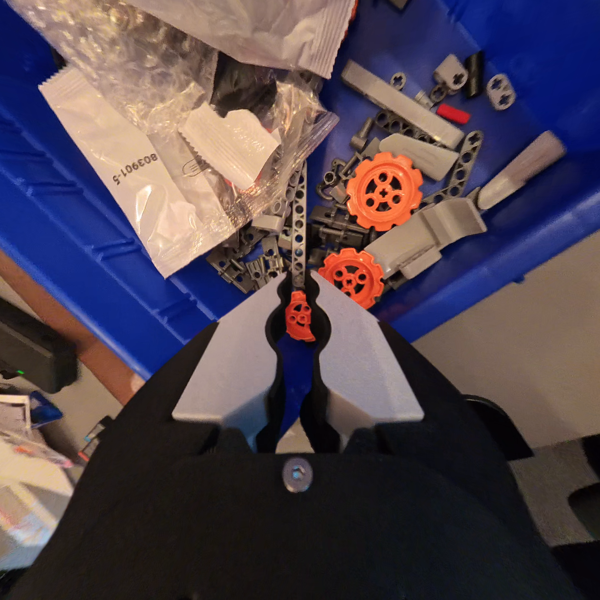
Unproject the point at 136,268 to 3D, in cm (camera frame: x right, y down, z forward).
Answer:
(-9.3, -1.8, 14.4)

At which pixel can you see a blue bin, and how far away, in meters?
(97,247), 0.133 meters

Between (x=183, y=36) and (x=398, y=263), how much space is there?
0.493 feet

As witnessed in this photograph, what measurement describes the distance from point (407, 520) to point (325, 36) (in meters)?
0.150

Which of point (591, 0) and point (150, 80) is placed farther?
point (150, 80)

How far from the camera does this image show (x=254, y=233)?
178 millimetres

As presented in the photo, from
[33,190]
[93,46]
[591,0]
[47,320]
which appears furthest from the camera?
[47,320]

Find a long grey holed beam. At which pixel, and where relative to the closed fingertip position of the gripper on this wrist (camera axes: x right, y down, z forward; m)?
(298, 224), offset (-0.001, -0.029, -0.002)

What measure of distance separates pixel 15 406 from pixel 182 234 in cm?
32.0

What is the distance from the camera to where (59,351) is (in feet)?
0.733

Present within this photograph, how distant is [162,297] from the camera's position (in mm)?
145

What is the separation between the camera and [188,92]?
0.403 feet

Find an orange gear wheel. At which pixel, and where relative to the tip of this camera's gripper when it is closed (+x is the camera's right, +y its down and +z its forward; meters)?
[298, 316], offset (-0.001, 0.027, 0.018)

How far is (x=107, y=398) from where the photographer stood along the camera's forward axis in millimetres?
256

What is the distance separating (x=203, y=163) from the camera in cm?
13.7

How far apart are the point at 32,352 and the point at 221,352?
0.256 meters

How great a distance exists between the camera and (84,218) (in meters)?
0.140

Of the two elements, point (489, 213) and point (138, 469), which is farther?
point (489, 213)

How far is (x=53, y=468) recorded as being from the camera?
1.145 ft

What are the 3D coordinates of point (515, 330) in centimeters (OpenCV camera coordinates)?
(13.9, 2.0, 16.2)
